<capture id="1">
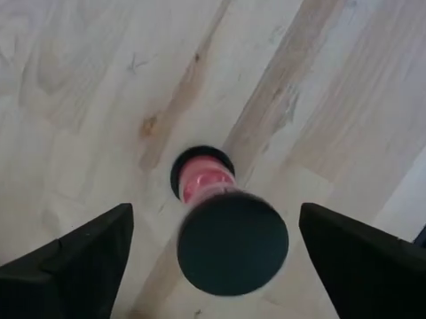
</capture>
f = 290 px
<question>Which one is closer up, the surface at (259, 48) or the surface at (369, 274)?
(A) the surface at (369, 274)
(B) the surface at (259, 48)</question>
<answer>A</answer>
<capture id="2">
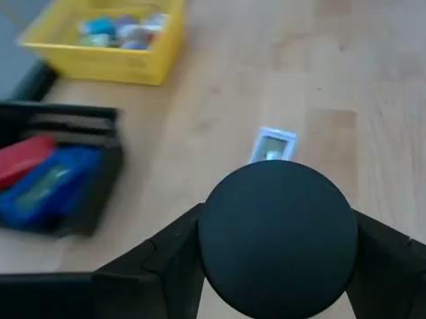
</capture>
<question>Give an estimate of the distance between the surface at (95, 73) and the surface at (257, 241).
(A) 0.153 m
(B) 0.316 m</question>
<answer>B</answer>
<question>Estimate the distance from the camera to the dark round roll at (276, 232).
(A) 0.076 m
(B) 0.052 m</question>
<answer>A</answer>
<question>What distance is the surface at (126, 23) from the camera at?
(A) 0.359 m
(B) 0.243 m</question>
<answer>A</answer>
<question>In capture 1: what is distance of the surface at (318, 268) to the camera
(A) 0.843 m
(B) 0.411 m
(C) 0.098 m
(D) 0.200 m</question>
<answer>C</answer>
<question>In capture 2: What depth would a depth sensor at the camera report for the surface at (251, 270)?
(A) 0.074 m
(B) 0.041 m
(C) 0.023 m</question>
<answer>A</answer>
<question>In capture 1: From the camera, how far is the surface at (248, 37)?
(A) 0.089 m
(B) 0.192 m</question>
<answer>B</answer>
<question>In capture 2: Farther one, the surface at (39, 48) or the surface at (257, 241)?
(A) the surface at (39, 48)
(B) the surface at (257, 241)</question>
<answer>A</answer>
